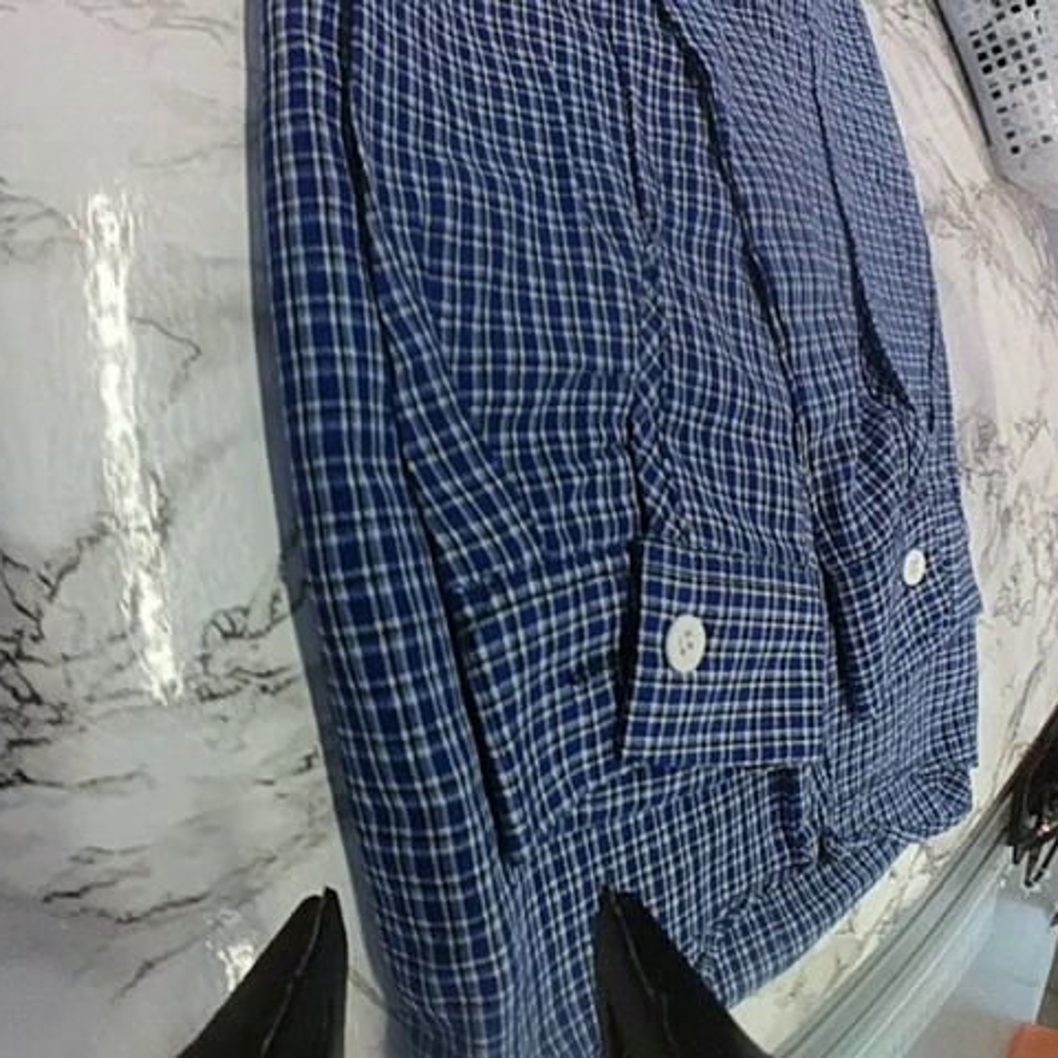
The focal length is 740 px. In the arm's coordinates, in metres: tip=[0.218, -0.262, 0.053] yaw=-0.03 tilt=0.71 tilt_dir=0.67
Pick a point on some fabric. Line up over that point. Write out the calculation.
Fabric: pixel (605, 287)
Spot straight below the gripper: (351, 842)
Gap right in the image ≈ 0.061 m
Gap up in the image ≈ 0.109 m
Image right, in the arm's axes = (cos(yaw), sin(yaw)) = (cos(-0.03), sin(-0.03)) = (1.000, -0.030)
Image up, in the arm's axes = (-sin(yaw), cos(yaw)) = (0.030, 1.000)
Move = gap right * image right + gap up * image up = 0.061 * (1.000, -0.030) + 0.109 * (0.030, 1.000) = (0.064, 0.107) m
Target = tip + move = (0.218, -0.262) + (0.064, 0.107) = (0.282, -0.155) m
Length of the move = sqrt(0.064^2 + 0.107^2) = 0.125 m
Lined up before moving (within 0.02 m)? 0.125 >= 0.02, so no
